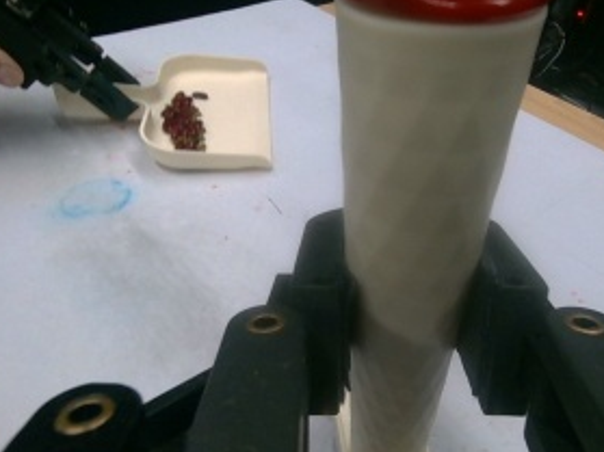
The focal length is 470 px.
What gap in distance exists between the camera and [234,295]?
11.79 inches

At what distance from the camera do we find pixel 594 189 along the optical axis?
0.370 metres

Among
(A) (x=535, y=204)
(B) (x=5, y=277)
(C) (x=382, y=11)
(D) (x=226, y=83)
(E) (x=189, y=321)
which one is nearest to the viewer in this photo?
(C) (x=382, y=11)

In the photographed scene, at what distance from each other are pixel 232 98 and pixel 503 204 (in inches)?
10.95

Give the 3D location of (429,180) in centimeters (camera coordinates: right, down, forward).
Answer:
(1.8, -0.6, 6.5)

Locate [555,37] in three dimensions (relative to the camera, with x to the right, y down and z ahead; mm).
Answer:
(986, -736, 1731)

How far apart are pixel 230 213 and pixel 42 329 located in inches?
5.40

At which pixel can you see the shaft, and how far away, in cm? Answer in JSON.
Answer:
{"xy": [427, 193], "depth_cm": 6.6}

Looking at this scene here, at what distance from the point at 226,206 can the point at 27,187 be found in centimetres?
15.2

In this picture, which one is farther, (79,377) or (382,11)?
(79,377)

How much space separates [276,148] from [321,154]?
40mm

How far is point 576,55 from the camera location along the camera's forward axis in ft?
5.922

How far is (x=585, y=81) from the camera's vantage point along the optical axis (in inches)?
71.38

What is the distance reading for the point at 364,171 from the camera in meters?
0.069

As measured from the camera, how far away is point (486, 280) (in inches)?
3.03

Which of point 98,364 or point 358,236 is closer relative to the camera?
point 358,236

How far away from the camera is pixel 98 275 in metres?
0.315

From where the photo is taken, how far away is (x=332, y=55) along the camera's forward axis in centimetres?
56.2
